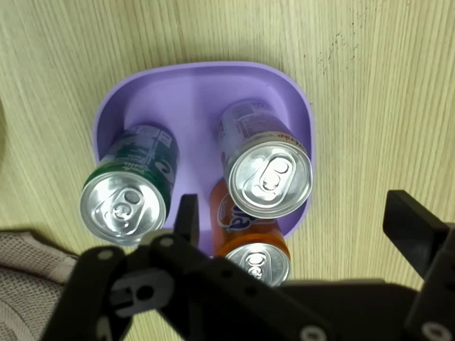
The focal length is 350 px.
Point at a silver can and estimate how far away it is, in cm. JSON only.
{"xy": [264, 155], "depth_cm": 21.2}
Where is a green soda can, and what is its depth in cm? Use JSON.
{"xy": [125, 197], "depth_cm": 21.3}
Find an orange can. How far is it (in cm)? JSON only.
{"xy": [248, 236], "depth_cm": 23.8}
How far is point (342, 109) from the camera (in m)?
0.311
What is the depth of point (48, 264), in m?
0.352
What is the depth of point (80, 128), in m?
0.303
